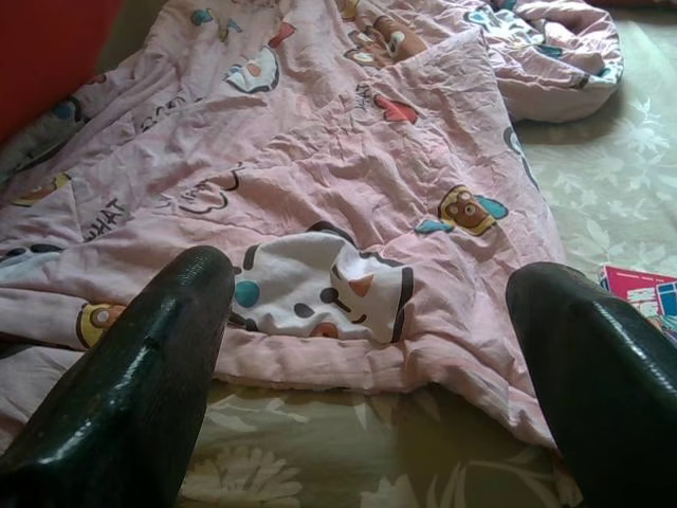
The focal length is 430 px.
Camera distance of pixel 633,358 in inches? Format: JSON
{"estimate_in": 2.4}
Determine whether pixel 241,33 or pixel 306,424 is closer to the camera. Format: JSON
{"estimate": "pixel 306,424"}
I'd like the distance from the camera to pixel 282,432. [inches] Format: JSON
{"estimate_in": 14.3}
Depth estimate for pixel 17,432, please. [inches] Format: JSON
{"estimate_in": 12.7}
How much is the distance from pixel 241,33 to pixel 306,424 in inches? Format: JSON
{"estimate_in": 31.4}
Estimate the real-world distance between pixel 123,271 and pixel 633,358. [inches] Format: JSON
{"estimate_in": 16.8}
